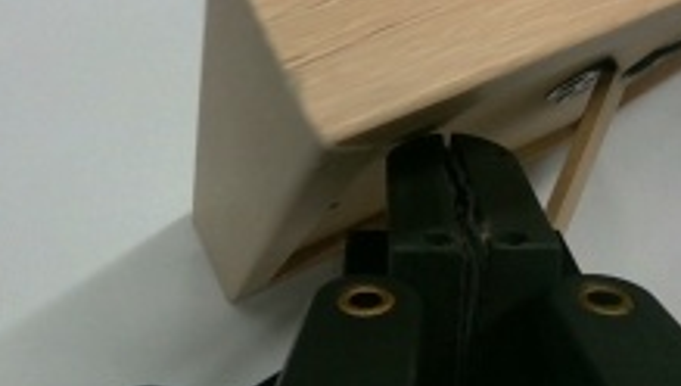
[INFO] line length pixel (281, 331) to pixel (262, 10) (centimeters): 12
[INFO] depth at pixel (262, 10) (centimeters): 7
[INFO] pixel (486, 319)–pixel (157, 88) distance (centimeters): 17
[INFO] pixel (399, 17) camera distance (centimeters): 7
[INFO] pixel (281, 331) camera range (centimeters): 17
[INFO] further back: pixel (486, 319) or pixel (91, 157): pixel (91, 157)
